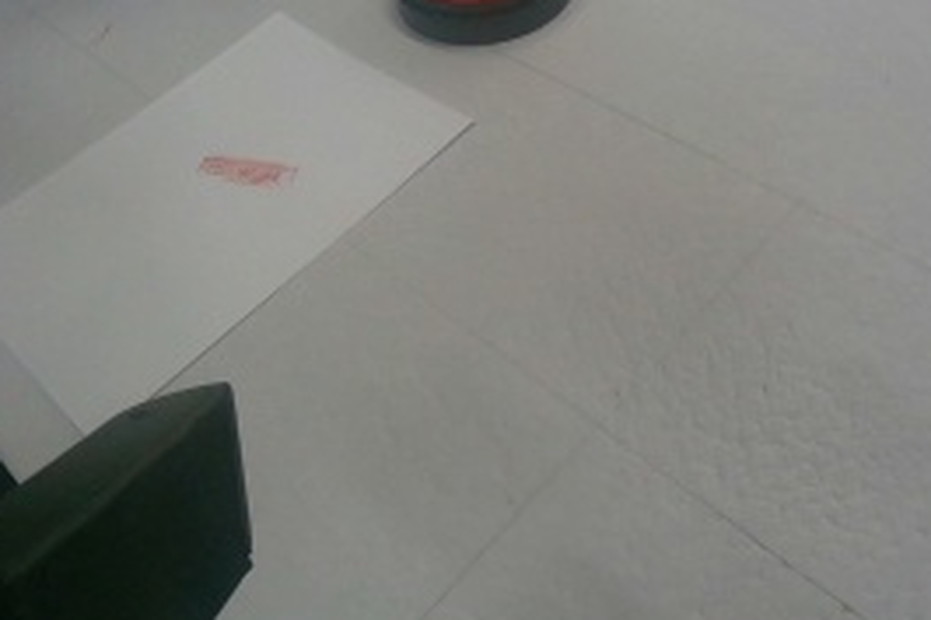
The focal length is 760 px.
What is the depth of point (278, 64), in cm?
27.6
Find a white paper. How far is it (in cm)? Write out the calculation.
Location: (124, 264)
Edge pixels: (15, 348), (359, 61)
Apparent size = √((359 − 15)² + (348 − 61)²) = 448 px
Real size ≈ 14.5 cm
Depth = focal length × real size ÷ apparent size = 760 × 14.5 ÷ 448 = 24.6 cm
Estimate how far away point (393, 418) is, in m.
0.20
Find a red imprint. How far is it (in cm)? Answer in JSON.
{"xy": [253, 173], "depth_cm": 24.8}
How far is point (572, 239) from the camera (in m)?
0.22
